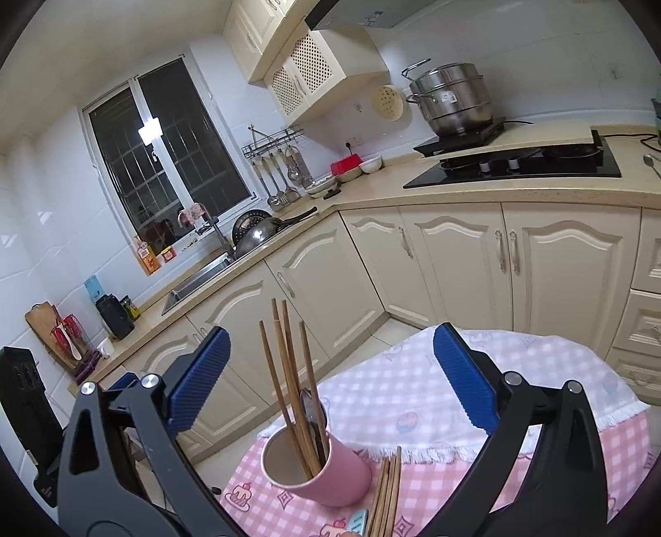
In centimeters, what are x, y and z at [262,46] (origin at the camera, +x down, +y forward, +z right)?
(-119.8, 106.5, -40.3)

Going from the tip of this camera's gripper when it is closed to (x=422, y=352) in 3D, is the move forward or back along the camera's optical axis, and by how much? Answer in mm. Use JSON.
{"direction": "forward", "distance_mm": 230}

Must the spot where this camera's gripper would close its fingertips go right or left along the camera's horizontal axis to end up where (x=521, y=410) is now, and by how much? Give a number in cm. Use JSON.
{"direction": "right", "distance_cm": 5.4}

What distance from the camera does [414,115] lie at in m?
1.19

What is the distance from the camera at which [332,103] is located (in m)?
1.44

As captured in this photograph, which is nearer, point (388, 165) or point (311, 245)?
point (311, 245)

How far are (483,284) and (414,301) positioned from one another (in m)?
0.47

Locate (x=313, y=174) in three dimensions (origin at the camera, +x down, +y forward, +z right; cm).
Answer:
(-58.4, 179.7, -13.9)

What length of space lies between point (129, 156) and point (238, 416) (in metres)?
1.75

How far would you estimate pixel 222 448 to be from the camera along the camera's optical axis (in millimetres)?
1039

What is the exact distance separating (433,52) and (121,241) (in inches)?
79.17

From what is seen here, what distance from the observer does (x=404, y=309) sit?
1.32 m

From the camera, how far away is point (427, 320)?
1189 millimetres

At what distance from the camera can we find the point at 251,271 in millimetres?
1073

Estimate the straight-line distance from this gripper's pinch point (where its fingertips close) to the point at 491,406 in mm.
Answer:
87

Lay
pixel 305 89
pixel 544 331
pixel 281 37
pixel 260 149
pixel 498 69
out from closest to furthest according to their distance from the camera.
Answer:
1. pixel 544 331
2. pixel 498 69
3. pixel 281 37
4. pixel 305 89
5. pixel 260 149

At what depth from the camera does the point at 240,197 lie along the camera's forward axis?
1648 millimetres

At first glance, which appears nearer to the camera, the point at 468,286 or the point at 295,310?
the point at 468,286

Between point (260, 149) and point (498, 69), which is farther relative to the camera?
point (260, 149)

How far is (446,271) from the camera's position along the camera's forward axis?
0.88 meters

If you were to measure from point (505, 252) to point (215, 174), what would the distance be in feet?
5.48

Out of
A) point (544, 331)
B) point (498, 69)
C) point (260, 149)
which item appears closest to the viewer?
point (544, 331)

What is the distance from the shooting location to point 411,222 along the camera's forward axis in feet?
2.93

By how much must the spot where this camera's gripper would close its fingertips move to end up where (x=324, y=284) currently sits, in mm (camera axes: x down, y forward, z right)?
(112, 1130, -45)

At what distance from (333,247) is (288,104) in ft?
3.39

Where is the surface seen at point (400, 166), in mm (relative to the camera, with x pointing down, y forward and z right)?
(-511, 1386, 395)

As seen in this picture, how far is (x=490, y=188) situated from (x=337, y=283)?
0.90 meters
